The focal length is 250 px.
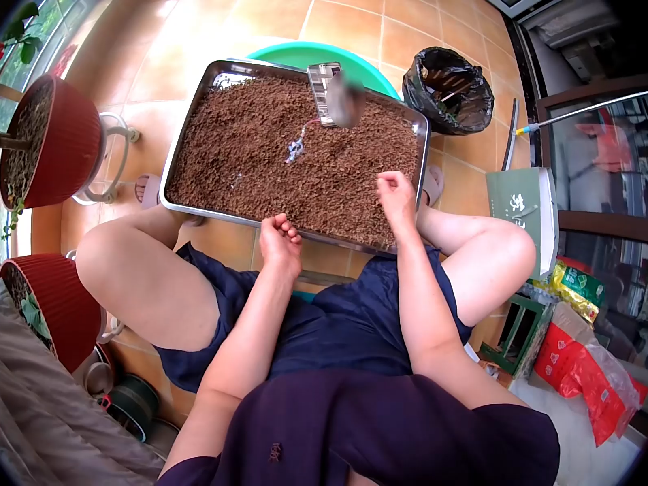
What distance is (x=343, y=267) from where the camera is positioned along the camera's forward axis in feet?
2.543

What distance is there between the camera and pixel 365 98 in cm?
54.9

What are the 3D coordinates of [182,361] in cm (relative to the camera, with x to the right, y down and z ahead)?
(-20.9, 17.6, 29.7)

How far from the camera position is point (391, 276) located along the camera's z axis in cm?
48.0

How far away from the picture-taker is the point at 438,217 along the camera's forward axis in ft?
1.874

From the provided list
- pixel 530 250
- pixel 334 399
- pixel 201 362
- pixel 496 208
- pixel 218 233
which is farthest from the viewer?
pixel 496 208

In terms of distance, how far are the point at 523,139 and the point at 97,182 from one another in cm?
189.1

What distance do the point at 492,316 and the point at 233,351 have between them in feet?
3.489

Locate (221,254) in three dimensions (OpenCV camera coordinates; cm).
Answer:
(-30.4, 3.2, 69.9)

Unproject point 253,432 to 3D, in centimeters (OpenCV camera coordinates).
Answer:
(-7.4, 20.3, 20.3)

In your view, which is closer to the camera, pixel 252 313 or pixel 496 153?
pixel 252 313

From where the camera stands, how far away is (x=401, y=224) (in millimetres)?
423

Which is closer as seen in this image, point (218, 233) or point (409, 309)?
point (409, 309)

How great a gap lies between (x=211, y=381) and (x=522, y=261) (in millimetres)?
551

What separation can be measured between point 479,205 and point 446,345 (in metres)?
0.759

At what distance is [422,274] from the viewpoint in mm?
391

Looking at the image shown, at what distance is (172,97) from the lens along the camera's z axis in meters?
0.615

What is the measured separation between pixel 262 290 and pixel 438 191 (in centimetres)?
67.4

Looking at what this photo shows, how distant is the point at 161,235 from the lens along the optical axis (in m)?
0.358

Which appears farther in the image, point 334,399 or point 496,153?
point 496,153

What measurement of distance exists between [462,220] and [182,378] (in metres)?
0.621

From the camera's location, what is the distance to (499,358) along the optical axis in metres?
0.751

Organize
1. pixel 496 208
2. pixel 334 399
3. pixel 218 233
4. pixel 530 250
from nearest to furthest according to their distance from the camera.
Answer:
pixel 334 399 → pixel 530 250 → pixel 218 233 → pixel 496 208
